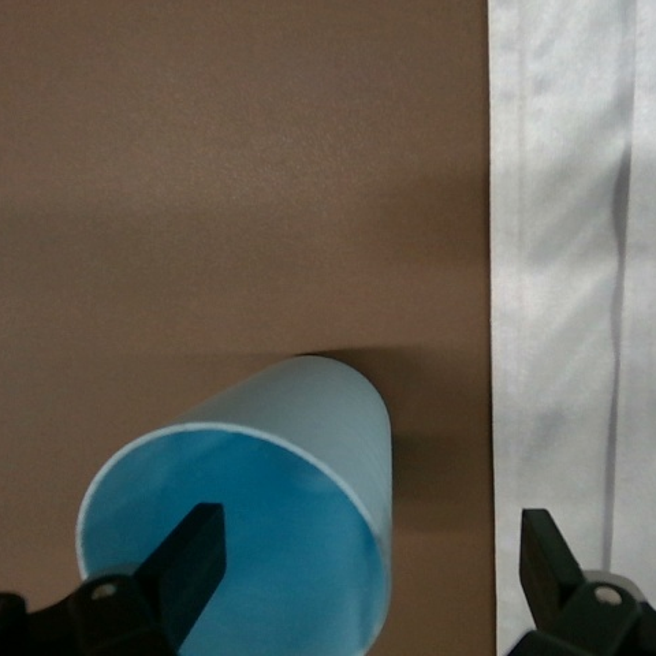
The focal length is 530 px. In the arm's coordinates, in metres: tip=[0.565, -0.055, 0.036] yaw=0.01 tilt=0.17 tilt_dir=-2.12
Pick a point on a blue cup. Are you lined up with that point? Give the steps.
Blue cup: at (315, 525)
Where the gripper would land: (372, 534)
Offset right in the image ~ -0.024 m
Offset up in the image ~ -0.011 m
Image right, in the arm's axes = (cos(yaw), sin(yaw)) = (cos(0.01), sin(0.01)) = (1.000, 0.010)
Image up, in the arm's axes = (-sin(yaw), cos(yaw)) = (-0.010, 1.000)
Move = offset right * image right + offset up * image up = -0.024 * (1.000, 0.010) + (-0.011) * (-0.010, 1.000) = (-0.024, -0.011) m
Target = tip + move = (0.565, -0.055) + (-0.024, -0.011) = (0.541, -0.066) m
Distance to move = sqrt((-0.024)**2 + (-0.011)**2) = 0.026 m
Lined up (within 0.02 m)? 0.026 >= 0.02, so no
